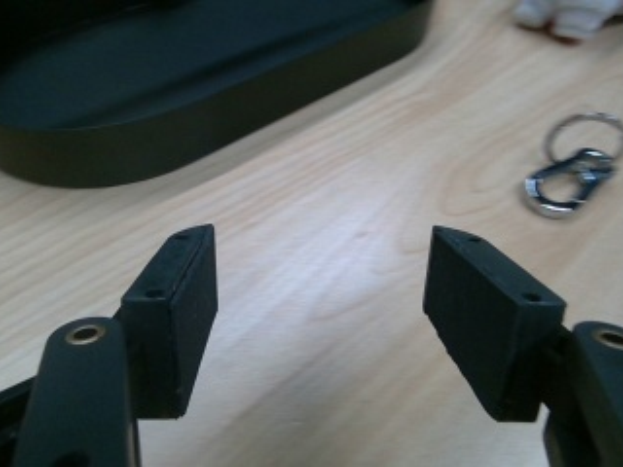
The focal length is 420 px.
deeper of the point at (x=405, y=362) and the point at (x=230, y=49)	the point at (x=230, y=49)
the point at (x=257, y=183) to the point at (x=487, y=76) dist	6 inches
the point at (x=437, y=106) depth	9 inches
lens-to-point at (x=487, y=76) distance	10 inches
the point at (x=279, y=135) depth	8 inches
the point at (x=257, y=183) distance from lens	7 inches
